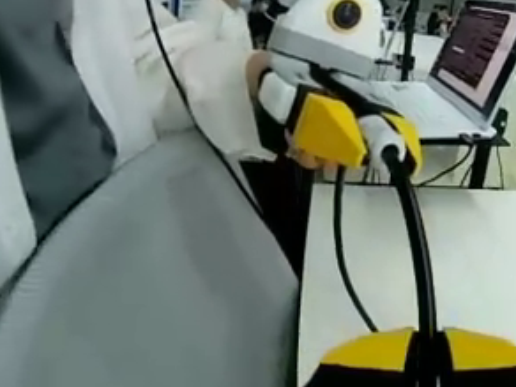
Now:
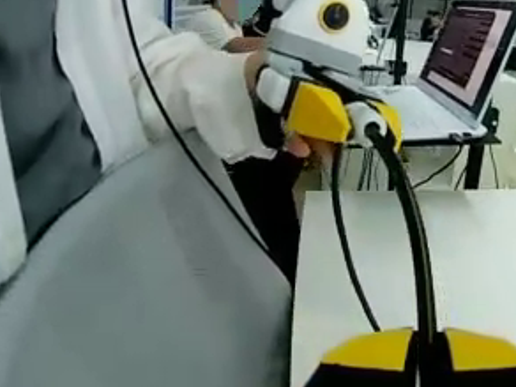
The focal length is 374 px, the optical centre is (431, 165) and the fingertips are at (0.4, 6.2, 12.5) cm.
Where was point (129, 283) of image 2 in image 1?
[140, 279]
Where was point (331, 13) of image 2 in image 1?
[341, 10]
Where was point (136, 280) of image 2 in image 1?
[147, 275]
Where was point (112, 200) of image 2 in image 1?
[123, 195]
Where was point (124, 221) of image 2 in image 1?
[135, 216]
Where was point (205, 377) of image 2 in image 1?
[215, 372]
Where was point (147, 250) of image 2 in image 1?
[158, 244]
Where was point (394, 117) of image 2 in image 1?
[412, 132]
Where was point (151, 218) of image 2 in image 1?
[161, 212]
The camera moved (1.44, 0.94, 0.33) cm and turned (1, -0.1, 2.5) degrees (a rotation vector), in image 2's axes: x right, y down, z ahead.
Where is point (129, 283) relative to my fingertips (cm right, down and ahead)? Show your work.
Same point in image 1: (140, 279)
Lens distortion: too large to triangulate
Depth by eye: about 19.9 cm
Right of the camera: about -22.3 cm
Down from the camera: about 8.8 cm
Offset = (right, down, depth) - fingertips = (-22.3, 8.8, 19.9) - (0.4, 6.2, 12.5) = (-22.7, 2.6, 7.4) cm
Between the fingers? no
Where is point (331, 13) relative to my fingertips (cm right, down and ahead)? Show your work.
Same point in image 1: (341, 10)
Lens distortion: too large to triangulate
Depth by eye: about 26.2 cm
Right of the camera: about -7.6 cm
Down from the camera: about -11.6 cm
Offset = (right, down, depth) - fingertips = (-7.6, -11.6, 26.2) - (0.4, 6.2, 12.5) = (-8.0, -17.8, 13.7) cm
Between the fingers? no
